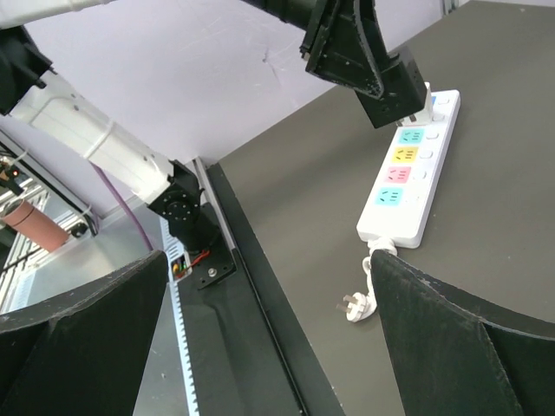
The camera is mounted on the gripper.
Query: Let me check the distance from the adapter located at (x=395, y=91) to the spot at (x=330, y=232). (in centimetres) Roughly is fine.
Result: Roughly 22 cm
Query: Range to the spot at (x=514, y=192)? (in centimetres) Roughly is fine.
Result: Roughly 42 cm
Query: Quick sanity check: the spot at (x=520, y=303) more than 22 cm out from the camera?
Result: Yes
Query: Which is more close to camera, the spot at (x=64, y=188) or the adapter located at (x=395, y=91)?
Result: The adapter located at (x=395, y=91)
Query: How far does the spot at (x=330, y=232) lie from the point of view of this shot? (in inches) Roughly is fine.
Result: Roughly 20 in
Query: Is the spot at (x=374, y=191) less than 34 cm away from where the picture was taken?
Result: No
